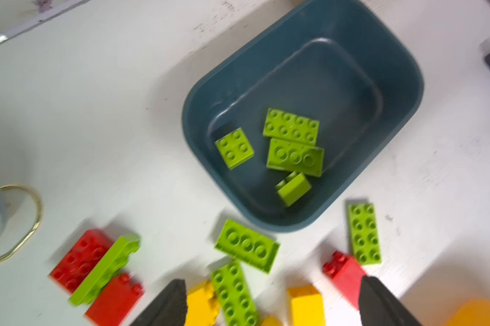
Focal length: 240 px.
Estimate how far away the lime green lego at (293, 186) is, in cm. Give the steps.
Actual size: about 3.3 cm
Edge pixels: (280, 197), (305, 177)
Size in pixels = sqrt((305 - 280)^2 + (197 - 177)^2) = 32 px
Distance = focal length * actual size / size in pixels = 240 * 3.3 / 32 = 24.8 cm
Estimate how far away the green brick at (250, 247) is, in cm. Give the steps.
Actual size: about 6.2 cm
Edge pixels: (221, 233), (274, 258)
Size in pixels = sqrt((274 - 221)^2 + (258 - 233)^2) = 59 px
Distance = focal length * actual size / size in pixels = 240 * 6.2 / 59 = 25.2 cm
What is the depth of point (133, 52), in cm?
30.0
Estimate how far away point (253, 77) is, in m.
0.294
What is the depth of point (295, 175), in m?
0.262
